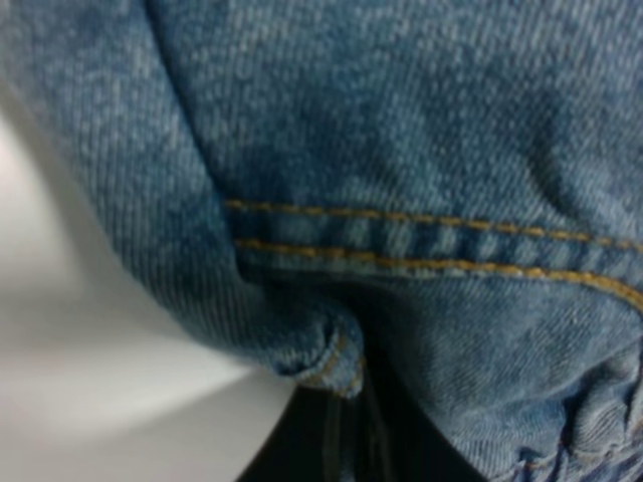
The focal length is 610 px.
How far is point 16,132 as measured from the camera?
0.085m

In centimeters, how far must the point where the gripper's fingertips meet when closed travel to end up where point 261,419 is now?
1.5

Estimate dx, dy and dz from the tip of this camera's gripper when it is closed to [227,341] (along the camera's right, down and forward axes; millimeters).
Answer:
(-18, -13, -19)

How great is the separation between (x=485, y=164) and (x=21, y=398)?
8.4 centimetres

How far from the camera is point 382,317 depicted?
109mm

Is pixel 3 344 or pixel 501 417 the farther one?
pixel 501 417

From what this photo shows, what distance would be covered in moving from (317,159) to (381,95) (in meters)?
0.014

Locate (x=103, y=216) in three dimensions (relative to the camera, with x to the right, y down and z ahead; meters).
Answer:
(-0.032, -0.004, 0.091)

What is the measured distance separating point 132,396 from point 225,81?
54 mm

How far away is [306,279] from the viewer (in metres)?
0.104

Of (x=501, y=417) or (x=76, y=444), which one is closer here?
(x=76, y=444)

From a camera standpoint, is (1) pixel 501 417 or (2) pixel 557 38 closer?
(2) pixel 557 38

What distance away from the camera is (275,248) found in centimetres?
10.2

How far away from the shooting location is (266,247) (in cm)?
10.2

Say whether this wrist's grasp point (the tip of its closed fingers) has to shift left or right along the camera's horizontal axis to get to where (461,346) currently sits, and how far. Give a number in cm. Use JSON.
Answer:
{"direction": "right", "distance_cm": 2.2}

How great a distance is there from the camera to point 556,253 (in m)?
0.105

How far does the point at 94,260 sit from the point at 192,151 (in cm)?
2.3

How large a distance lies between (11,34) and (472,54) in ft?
0.212

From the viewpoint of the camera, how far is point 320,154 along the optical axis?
0.099 metres

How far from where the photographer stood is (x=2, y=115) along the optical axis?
0.084 m

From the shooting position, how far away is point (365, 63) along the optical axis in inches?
3.71

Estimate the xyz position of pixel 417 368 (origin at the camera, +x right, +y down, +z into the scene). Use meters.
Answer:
(0.017, 0.023, 0.112)

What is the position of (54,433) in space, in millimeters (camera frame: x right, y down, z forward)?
(-45, 32, 103)

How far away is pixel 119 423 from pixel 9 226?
0.033 m
